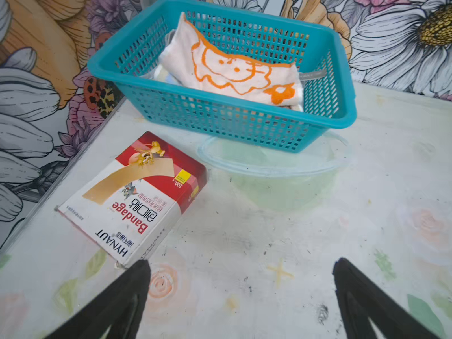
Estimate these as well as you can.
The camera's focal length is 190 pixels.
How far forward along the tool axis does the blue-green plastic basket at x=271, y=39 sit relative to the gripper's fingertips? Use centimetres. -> 39.4 centimetres
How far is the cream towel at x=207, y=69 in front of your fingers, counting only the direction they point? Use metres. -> 0.326 metres
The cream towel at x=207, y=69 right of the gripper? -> no
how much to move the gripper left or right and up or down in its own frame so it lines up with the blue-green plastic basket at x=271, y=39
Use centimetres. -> 6.4 centimetres right, then 12.5 centimetres up
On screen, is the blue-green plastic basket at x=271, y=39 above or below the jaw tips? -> above
